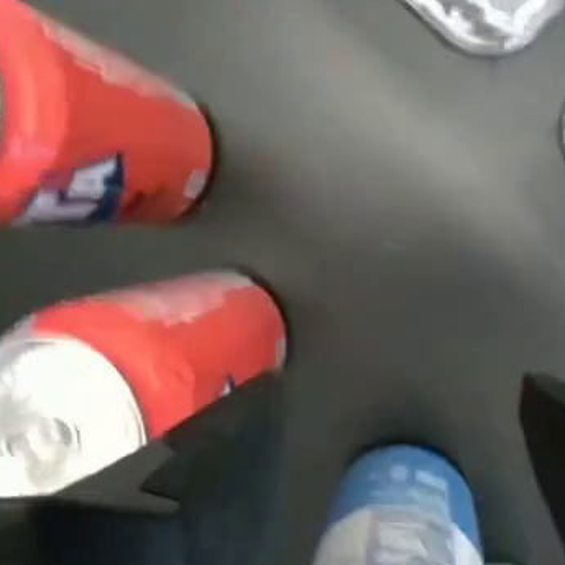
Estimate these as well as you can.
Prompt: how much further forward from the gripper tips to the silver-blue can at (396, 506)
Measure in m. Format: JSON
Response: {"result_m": 0.061}

